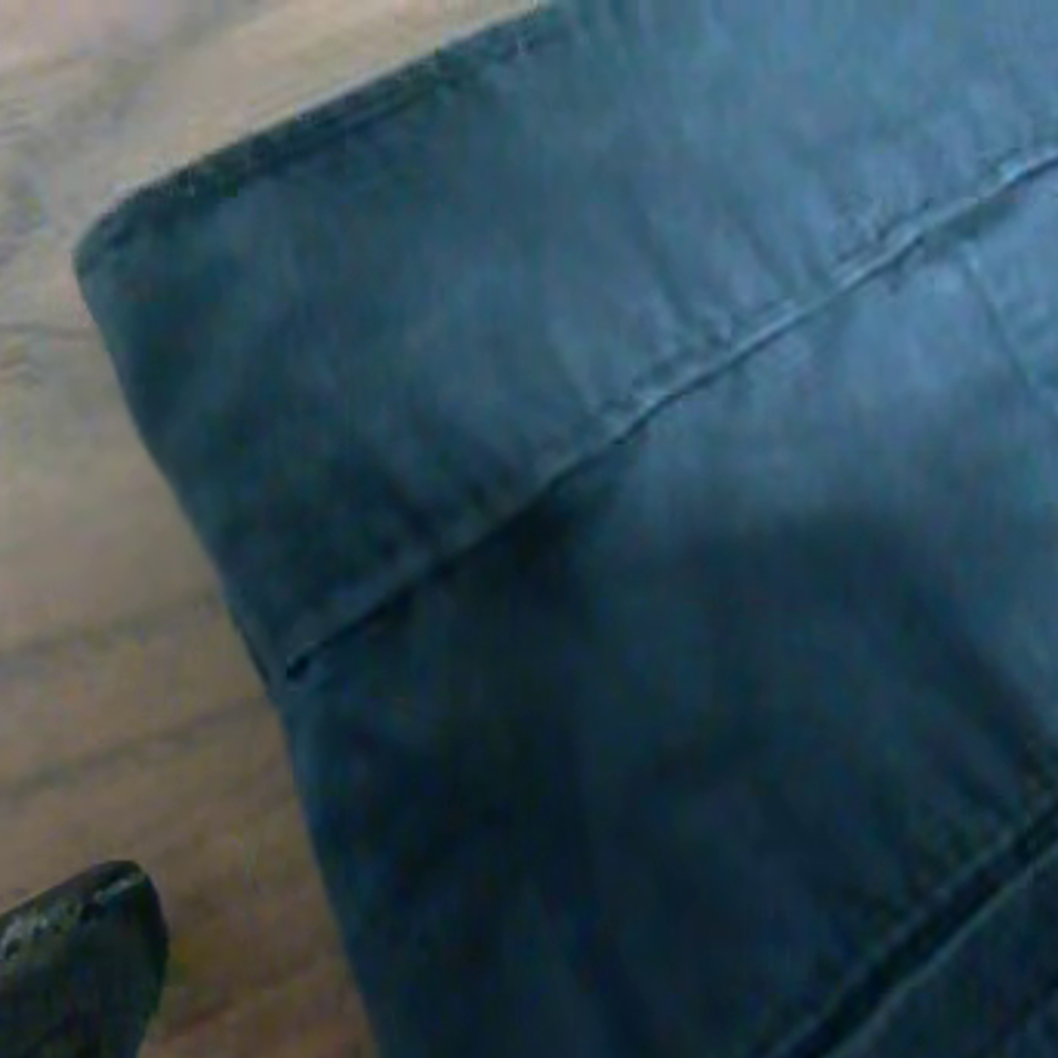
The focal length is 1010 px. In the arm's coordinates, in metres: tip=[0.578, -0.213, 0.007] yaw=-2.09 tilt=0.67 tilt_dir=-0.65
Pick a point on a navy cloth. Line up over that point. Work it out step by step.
Navy cloth: at (874, 417)
Where the gripper would land: (621, 897)
Gap right in the image ≈ 0.030 m
Gap up in the image ≈ 0.054 m
Image right, in the arm's axes = (cos(yaw), sin(yaw)) = (cos(-2.09), sin(-2.09)) = (-0.496, -0.868)
Image up, in the arm's axes = (-sin(yaw), cos(yaw)) = (0.868, -0.496)
Move = gap right × image right + gap up × image up = 0.030 × (-0.496, -0.868) + 0.054 × (0.868, -0.496) = (0.032, -0.053) m
Goal = tip + move = (0.578, -0.213) + (0.032, -0.053) = (0.610, -0.266) m
Distance to move = √(0.032² + (-0.053)²) = 0.062 m
Lined up before moving (within 0.02 m)? 0.062 ≥ 0.02, so no
